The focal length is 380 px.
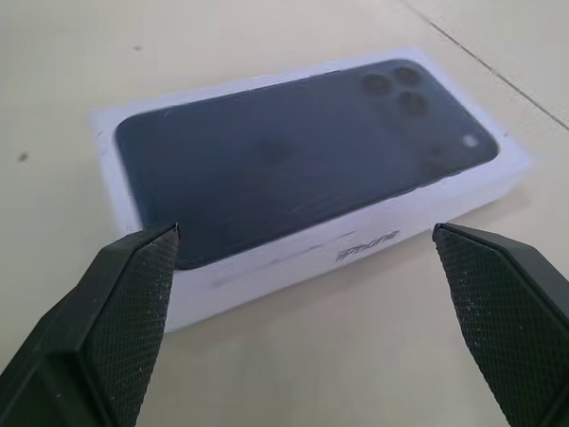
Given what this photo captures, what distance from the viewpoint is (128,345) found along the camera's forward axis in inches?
2.65

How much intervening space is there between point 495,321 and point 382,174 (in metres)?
0.07

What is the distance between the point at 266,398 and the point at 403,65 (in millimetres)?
160

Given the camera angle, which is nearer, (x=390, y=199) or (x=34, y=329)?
(x=34, y=329)

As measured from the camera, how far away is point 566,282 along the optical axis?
0.223ft

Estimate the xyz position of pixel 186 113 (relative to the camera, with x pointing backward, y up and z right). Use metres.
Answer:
(-0.148, 0.040, -0.039)

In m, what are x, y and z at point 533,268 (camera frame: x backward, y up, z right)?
(-0.071, -0.010, 0.047)

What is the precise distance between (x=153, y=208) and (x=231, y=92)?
6.5 cm

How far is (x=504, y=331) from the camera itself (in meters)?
0.07

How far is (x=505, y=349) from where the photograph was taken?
0.242 feet

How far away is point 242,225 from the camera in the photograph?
4.75 inches

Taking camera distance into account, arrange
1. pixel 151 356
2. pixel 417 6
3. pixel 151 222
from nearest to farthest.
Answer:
pixel 151 356
pixel 151 222
pixel 417 6

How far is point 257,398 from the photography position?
11.9 centimetres

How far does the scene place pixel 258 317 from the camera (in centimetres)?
13.5

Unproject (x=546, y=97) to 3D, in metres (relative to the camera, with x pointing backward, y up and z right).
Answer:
(-0.236, 0.073, 0.165)

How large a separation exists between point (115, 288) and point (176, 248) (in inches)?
1.34

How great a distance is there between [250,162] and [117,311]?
0.270 ft

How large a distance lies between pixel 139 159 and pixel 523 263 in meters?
0.12

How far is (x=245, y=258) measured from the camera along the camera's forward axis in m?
0.12

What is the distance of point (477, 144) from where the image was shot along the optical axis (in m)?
0.16

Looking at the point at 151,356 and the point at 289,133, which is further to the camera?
the point at 289,133

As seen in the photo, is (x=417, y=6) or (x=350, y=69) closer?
(x=350, y=69)

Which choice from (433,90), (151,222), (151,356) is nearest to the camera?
(151,356)
